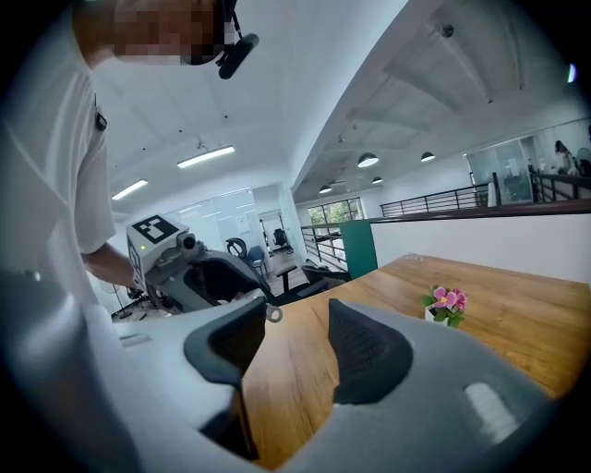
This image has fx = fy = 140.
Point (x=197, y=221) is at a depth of 10.8ft.
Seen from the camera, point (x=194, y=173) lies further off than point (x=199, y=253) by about 9.5ft.
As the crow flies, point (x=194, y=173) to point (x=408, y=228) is 14.5ft.
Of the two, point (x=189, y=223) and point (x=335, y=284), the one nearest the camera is point (x=335, y=284).
